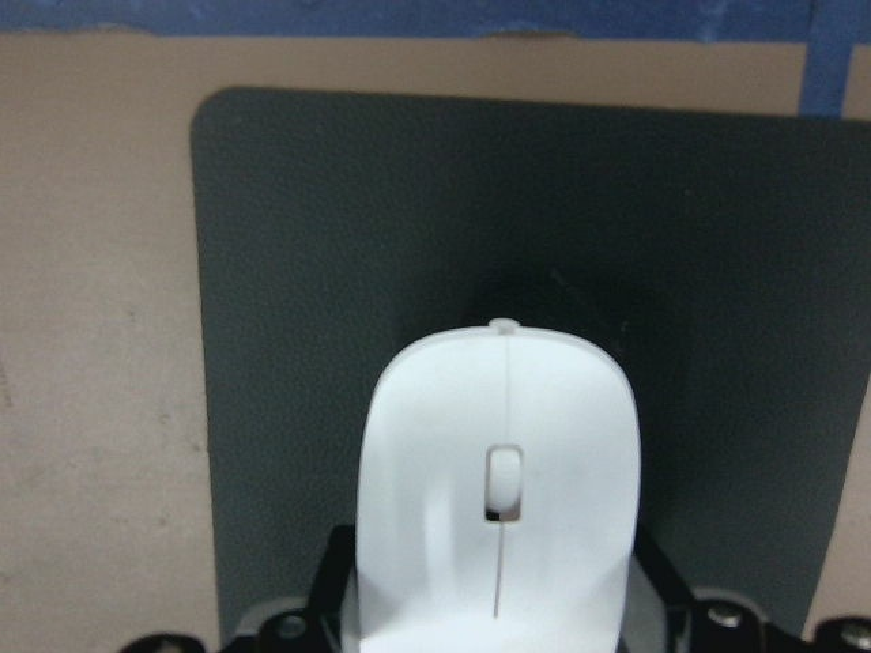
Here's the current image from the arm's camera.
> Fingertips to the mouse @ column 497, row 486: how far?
1.5 in
